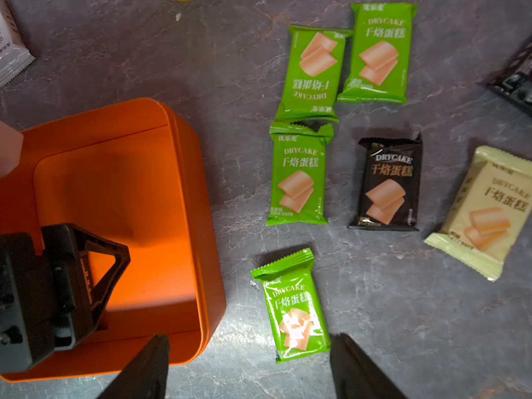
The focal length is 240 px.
With respect to the TCP, which is closer, the glossy green cookie packet located at (317, 53) or the black packet located at (394, 155)?
the black packet
